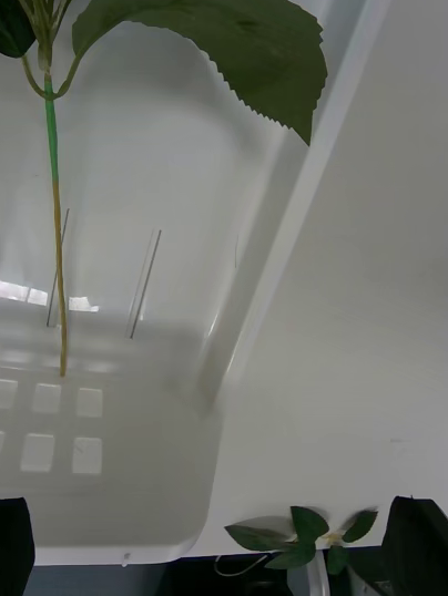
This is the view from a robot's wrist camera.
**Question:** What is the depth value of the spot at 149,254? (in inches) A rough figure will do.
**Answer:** That's 10 in.

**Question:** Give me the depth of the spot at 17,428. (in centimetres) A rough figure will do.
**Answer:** 23 cm or so.

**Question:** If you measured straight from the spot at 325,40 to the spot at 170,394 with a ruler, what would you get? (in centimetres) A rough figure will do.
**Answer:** Estimated: 22 cm.

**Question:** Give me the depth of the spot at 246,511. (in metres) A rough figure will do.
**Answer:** The camera is 0.40 m from the spot at 246,511.

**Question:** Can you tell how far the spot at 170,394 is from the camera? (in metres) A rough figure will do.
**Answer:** Its depth is about 0.29 m.

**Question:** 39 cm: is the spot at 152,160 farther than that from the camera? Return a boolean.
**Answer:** false

